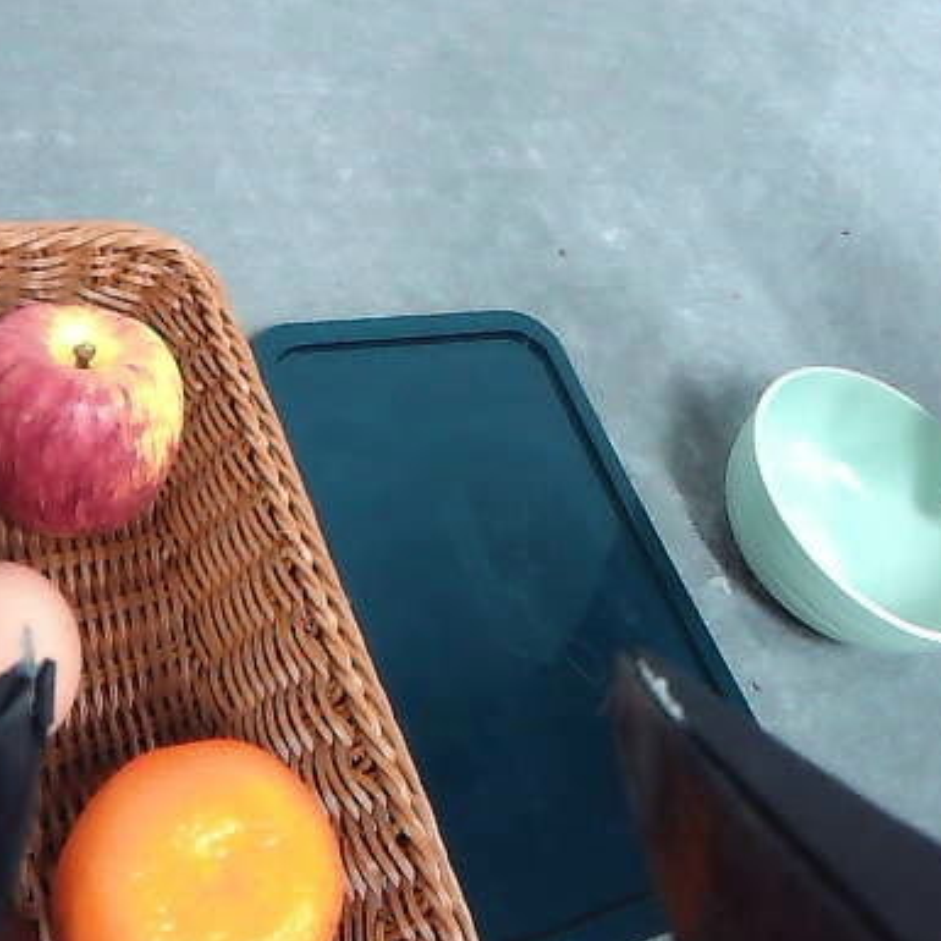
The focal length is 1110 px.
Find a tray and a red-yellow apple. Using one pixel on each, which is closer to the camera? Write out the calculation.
Tray: at (499, 558), depth: about 46.1 cm
Red-yellow apple: at (76, 384), depth: about 34.0 cm
Comparison: 34.0 < 46.1
Closer: red-yellow apple
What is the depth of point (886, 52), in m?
0.880
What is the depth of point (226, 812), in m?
0.295
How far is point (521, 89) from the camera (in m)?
0.671
